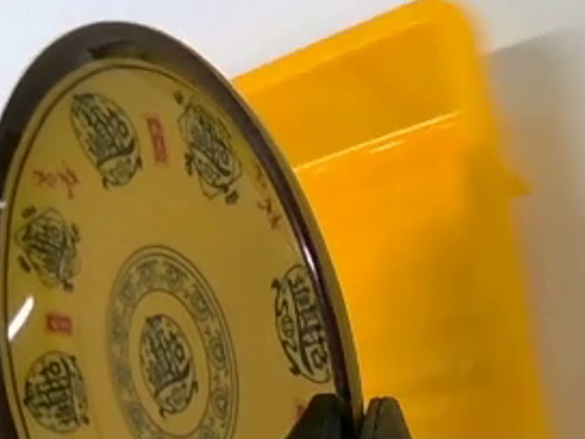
The camera is separated from the spot at (13, 218) by 20.6 centimetres.
The distance from the camera to the spot at (252, 244) is 16.4 centimetres.
Relative to the camera, the spot at (226, 371) sits at a depth of 17.1 centimetres.
The distance between the lens and the spot at (269, 177) is 15.6 centimetres.
The camera sees the spot at (388, 371) at a depth of 33.8 centimetres.
Between the spot at (119, 321) and the spot at (257, 143), the one that comes first in depth is the spot at (257, 143).
Taking depth into account, the spot at (257, 143) and the spot at (269, 177) are 0.7 centimetres apart.
